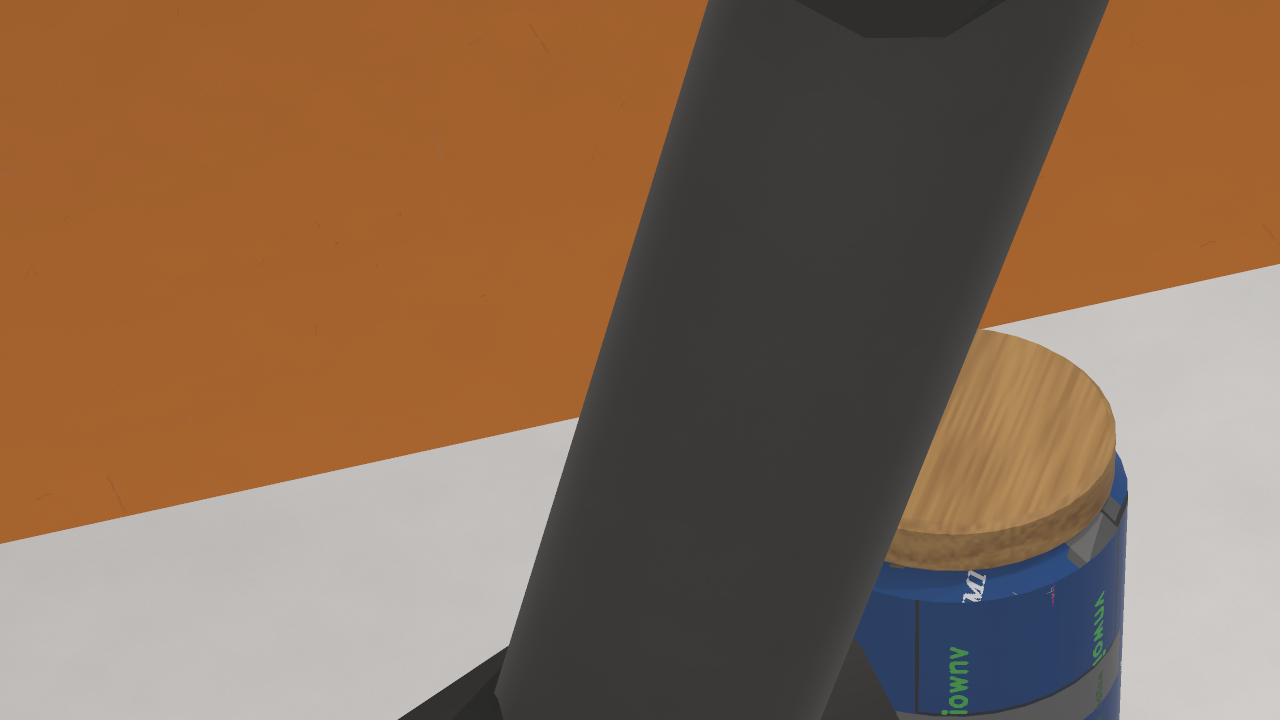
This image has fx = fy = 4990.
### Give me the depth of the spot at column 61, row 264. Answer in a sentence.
It's roughly 2.53 meters from the lens.

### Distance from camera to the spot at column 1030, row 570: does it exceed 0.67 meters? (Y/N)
Y

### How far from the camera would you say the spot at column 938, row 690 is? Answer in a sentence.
That's 1.19 meters.

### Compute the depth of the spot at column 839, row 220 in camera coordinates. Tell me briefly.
Close to 0.85 meters.

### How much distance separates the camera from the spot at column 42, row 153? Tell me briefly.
2.61 meters or so.

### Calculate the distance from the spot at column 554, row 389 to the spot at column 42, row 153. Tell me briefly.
About 0.34 meters, straight-line.

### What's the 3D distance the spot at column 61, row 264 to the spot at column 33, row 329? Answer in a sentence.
They're about 0.05 meters apart.

